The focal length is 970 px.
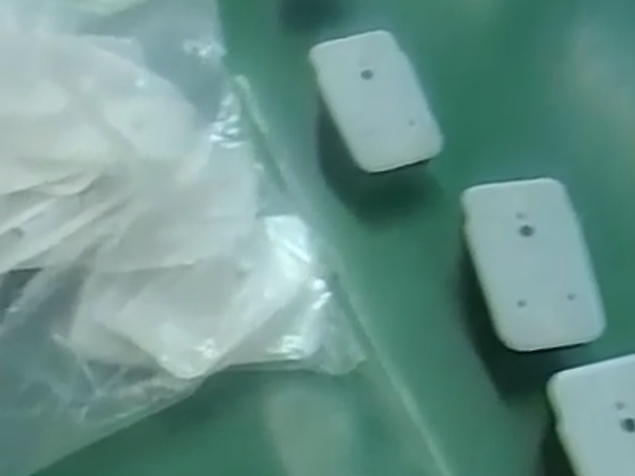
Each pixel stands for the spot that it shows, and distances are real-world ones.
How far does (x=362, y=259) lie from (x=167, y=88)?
0.113m

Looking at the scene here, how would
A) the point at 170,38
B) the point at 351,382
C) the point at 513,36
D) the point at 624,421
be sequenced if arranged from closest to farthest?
1. the point at 624,421
2. the point at 351,382
3. the point at 170,38
4. the point at 513,36

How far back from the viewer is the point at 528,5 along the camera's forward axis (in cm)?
83.3

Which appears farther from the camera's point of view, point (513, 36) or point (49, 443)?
point (513, 36)

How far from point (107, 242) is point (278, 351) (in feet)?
0.252

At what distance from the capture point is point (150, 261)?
1.191 feet

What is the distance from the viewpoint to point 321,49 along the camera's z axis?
0.429 metres

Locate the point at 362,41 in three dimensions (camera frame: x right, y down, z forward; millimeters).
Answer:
(20, -87, 431)

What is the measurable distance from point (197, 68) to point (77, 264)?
0.088 m

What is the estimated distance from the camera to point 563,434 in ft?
1.052

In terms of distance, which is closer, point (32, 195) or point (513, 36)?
point (32, 195)

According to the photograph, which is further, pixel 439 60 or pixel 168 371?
pixel 439 60

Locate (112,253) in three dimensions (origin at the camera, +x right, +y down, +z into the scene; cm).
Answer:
(-7.7, 0.6, 36.7)

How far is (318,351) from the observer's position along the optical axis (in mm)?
361

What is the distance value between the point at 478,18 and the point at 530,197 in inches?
20.93

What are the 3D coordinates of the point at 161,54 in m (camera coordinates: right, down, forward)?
(-0.065, -0.076, 0.401)

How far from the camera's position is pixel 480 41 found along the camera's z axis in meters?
0.891

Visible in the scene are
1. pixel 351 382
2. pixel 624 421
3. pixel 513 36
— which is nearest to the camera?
pixel 624 421

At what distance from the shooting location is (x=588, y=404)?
0.323 metres

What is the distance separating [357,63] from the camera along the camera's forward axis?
42.9cm

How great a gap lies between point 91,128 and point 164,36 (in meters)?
0.049

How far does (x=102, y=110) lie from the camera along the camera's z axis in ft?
1.297

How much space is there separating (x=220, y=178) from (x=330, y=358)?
0.078 m
